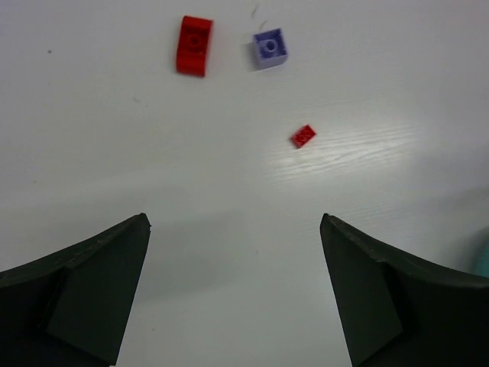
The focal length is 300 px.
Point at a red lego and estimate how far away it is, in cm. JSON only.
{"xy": [194, 41], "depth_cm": 32.2}
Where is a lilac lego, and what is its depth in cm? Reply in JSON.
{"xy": [270, 51], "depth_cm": 31.9}
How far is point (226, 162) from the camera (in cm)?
34.0
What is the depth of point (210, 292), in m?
0.34
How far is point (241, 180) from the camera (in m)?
0.34
